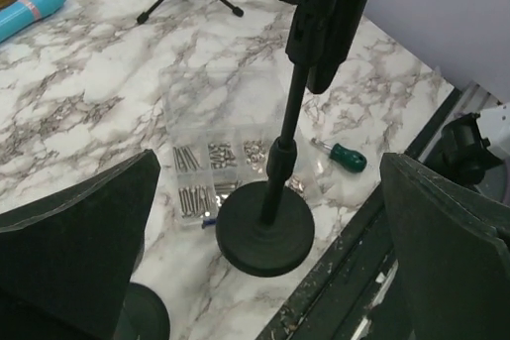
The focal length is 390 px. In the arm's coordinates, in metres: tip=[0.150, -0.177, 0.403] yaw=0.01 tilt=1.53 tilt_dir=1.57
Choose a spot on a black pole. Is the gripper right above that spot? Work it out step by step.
Black pole: pixel (299, 74)
Spot straight below the gripper: (184, 326)
Error right in the picture: about 0.032 m
Error up in the picture: about 0.108 m
Picture right, in the arm's axes = (cos(yaw), sin(yaw)) = (cos(0.01), sin(0.01)) = (1.000, 0.010)
Picture up, in the arm's axes = (-sin(yaw), cos(yaw)) = (-0.010, 1.000)
Move = error right * picture right + error up * picture up = 0.032 * (1.000, 0.010) + 0.108 * (-0.010, 1.000) = (0.031, 0.108) m
New position = tip + move = (0.150, -0.177) + (0.031, 0.108) = (0.181, -0.069) m
Length of the move = sqrt(0.031^2 + 0.108^2) = 0.112 m
Lined up (within 0.02 m)? 0.112 >= 0.02, so no
